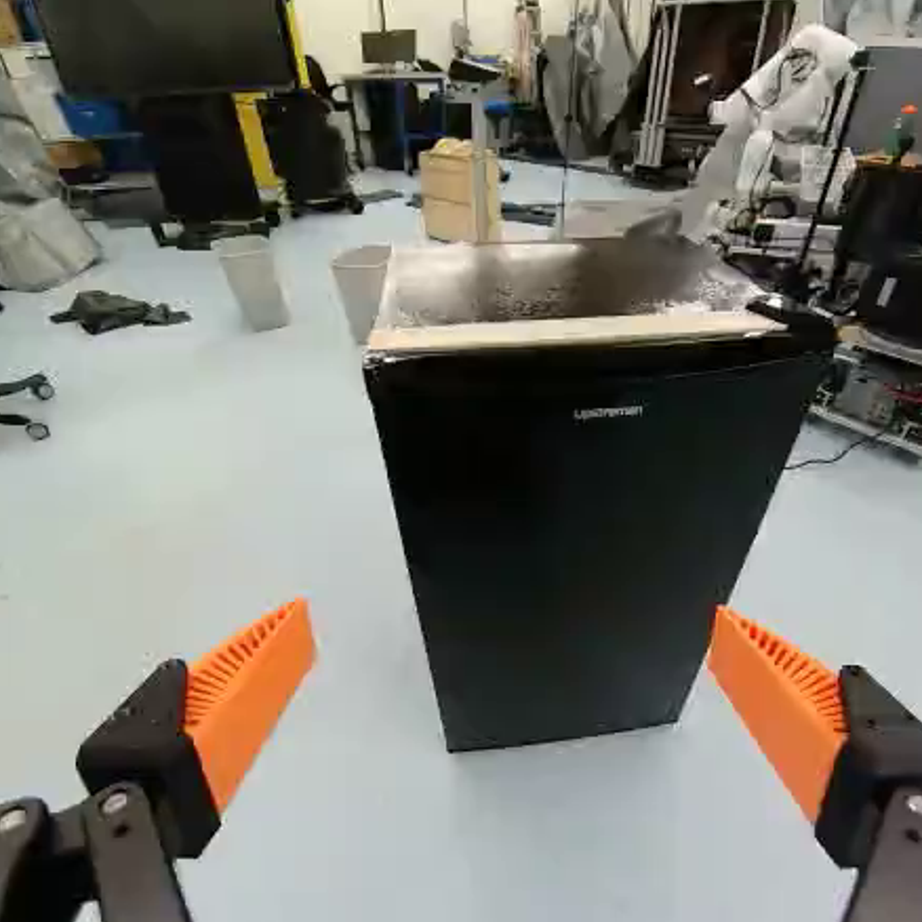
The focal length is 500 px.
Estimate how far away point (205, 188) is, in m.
3.76
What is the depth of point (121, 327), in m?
2.64
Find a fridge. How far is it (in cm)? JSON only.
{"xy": [588, 405], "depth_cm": 50.7}
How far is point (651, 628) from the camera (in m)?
0.78
